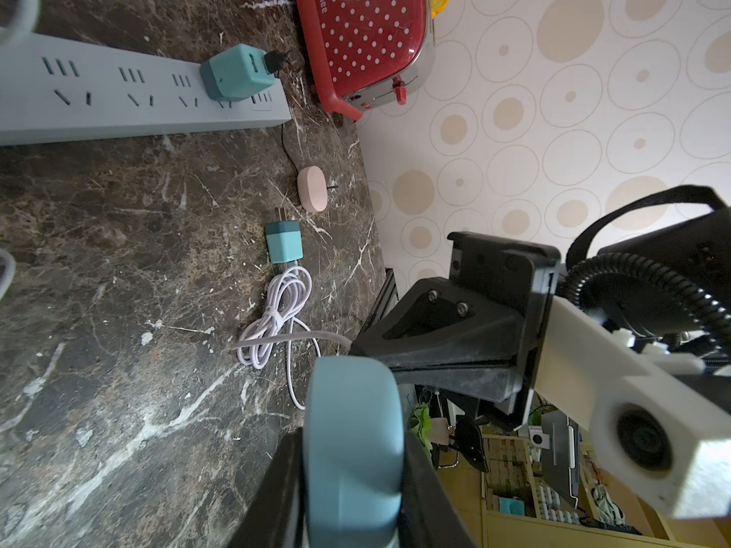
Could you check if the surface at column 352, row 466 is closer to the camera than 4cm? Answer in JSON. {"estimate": false}
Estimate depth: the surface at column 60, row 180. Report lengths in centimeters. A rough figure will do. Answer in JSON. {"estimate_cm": 17}
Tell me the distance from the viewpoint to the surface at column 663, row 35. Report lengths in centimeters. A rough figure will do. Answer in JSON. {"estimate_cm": 57}
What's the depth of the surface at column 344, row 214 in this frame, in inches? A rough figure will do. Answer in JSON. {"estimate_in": 23}
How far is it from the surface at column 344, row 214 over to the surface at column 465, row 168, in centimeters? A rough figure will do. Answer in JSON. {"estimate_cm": 34}
